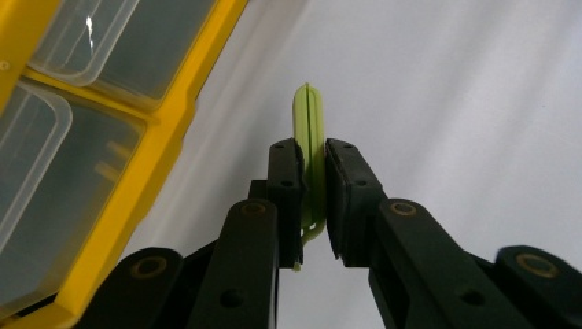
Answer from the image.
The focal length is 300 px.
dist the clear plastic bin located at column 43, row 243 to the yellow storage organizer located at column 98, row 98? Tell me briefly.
Around 81 mm.
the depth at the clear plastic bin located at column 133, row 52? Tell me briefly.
The clear plastic bin located at column 133, row 52 sits about 138 mm away.
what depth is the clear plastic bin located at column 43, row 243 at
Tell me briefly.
It's 145 mm away.
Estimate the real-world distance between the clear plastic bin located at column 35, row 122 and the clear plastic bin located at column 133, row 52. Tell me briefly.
Approximately 57 mm.
